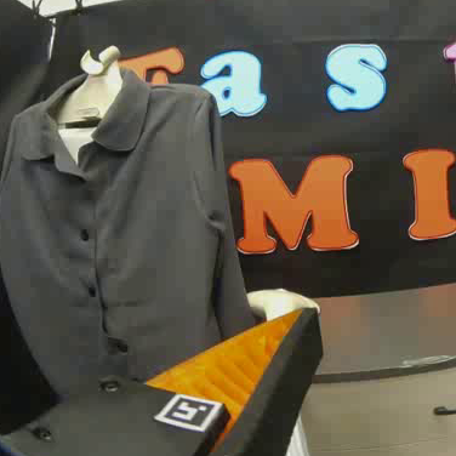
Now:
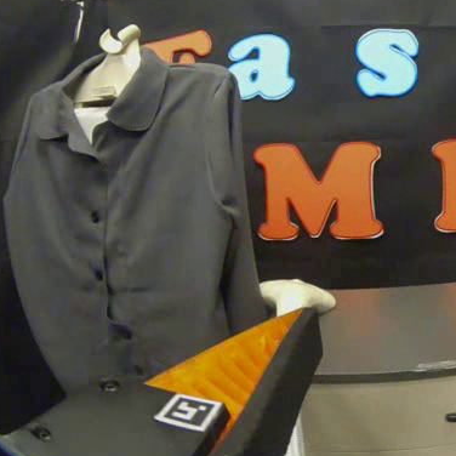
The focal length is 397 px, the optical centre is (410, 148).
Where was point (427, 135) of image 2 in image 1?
[397, 147]
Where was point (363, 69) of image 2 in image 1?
[333, 84]
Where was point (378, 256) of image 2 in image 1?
[354, 265]
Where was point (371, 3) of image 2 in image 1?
[340, 18]
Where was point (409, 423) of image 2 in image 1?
[401, 418]
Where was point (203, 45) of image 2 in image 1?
[175, 63]
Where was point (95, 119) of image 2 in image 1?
[80, 140]
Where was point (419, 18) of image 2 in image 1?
[386, 33]
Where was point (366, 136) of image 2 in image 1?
[339, 150]
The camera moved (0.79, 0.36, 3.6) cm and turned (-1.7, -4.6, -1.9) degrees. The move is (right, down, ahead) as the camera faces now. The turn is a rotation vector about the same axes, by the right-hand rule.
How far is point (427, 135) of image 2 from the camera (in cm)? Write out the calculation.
Match in image 1: (397, 147)
Lens distortion: small
Without the rotation = (397, 147) rotated by (1.7, 4.6, 1.9) degrees = (429, 135)
Disparity in x = 429 - 427 = 2 px, too small to triangulate
Depth ~ 128.0 cm
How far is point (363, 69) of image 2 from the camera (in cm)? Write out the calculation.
Match in image 1: (333, 84)
Lens distortion: too large to triangulate
Depth ~ 128.8 cm
